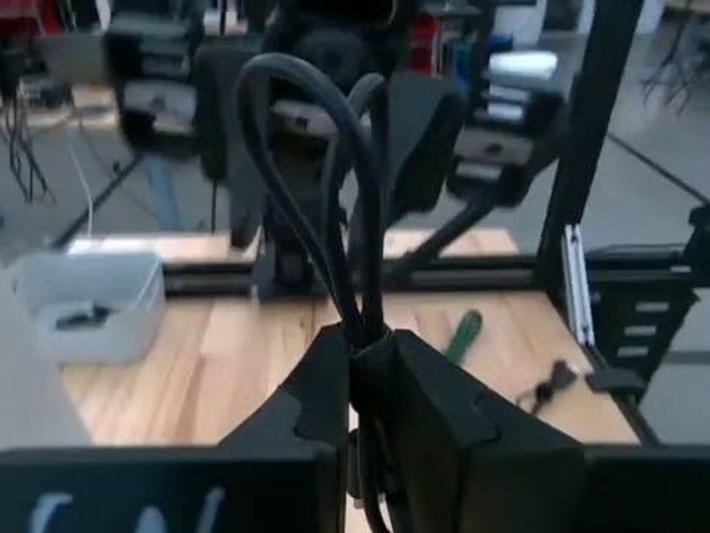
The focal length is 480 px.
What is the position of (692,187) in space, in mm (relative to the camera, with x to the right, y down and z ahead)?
(2069, -485, 3037)

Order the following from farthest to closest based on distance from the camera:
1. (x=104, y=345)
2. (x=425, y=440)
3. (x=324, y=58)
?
(x=104, y=345) → (x=324, y=58) → (x=425, y=440)

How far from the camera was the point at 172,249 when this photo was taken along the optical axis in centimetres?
77.1

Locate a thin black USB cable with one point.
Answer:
(317, 163)

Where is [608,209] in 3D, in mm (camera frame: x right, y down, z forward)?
(1437, -323, 2794)

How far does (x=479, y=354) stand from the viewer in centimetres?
59.5

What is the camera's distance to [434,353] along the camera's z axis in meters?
0.093

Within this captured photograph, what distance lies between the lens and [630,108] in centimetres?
439.6

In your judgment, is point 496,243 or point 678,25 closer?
point 496,243

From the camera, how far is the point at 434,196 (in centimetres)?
21.3

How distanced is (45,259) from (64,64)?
1690mm

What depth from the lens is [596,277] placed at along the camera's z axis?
0.703 m

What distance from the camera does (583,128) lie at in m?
0.582

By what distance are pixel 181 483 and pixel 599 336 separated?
797mm

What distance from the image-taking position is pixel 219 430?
49.3cm

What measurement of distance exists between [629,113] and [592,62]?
442.9 cm

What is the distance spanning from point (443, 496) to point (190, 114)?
0.191m

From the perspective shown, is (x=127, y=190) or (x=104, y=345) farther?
(x=127, y=190)
